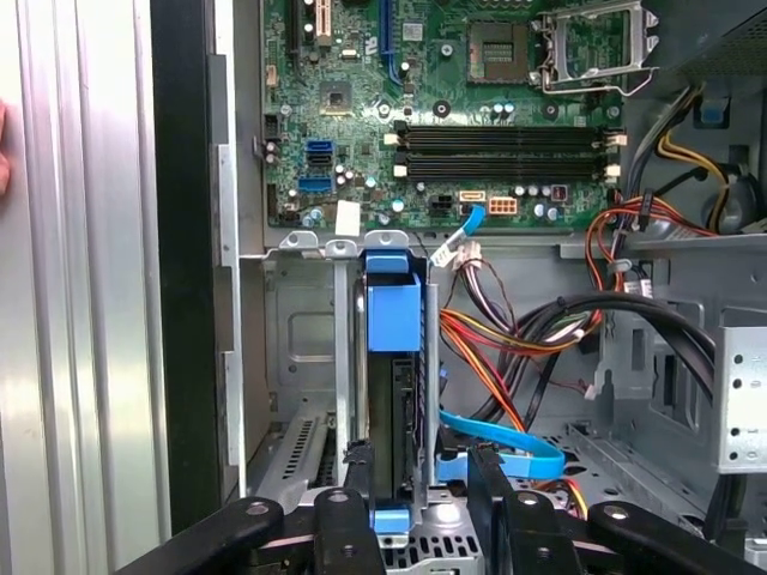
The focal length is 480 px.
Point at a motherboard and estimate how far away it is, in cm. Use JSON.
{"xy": [409, 113], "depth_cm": 31.8}
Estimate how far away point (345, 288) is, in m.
0.191
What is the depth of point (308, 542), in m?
0.099
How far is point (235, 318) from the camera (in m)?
0.177
